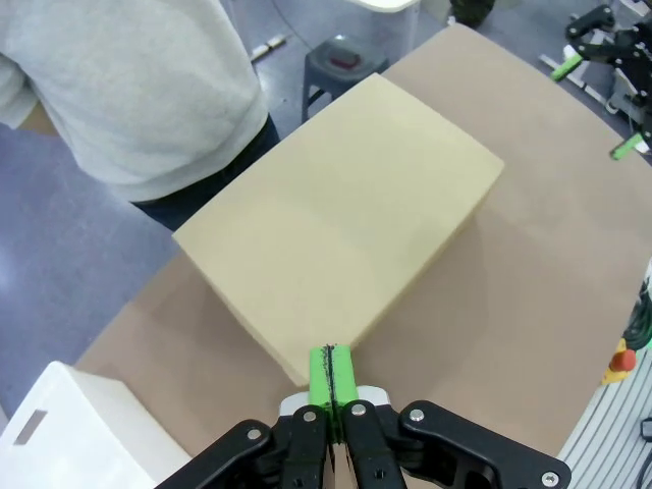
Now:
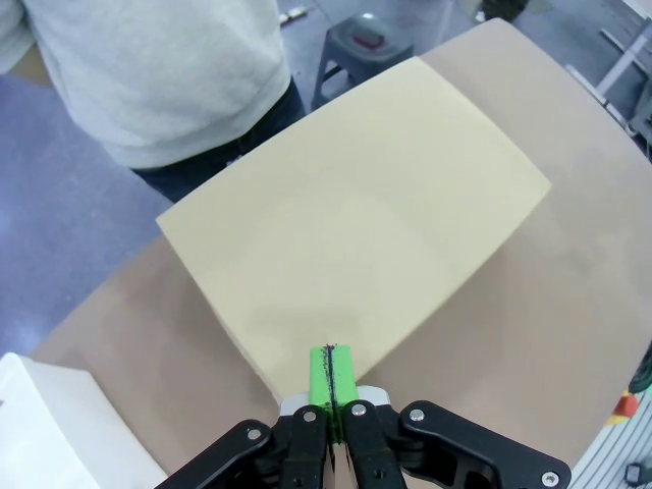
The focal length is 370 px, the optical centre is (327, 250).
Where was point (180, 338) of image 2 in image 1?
[202, 342]
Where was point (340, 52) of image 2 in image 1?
[320, 76]
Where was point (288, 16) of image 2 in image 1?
[268, 46]
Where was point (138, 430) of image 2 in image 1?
[171, 429]
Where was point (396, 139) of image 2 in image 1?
[364, 147]
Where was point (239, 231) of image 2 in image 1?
[243, 238]
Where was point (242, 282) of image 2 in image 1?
[249, 279]
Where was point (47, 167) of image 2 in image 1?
[55, 216]
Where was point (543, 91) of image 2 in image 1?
[503, 84]
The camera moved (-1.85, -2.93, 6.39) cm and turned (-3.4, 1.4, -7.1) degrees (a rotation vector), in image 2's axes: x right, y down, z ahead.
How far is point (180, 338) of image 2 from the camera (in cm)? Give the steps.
Same point in image 1: (202, 342)
Lens distortion: too large to triangulate
Estimated depth ≈ 39.6 cm
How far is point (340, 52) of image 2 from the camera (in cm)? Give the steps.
Same point in image 1: (320, 76)
Lens distortion: too large to triangulate
Estimated depth ≈ 116.5 cm
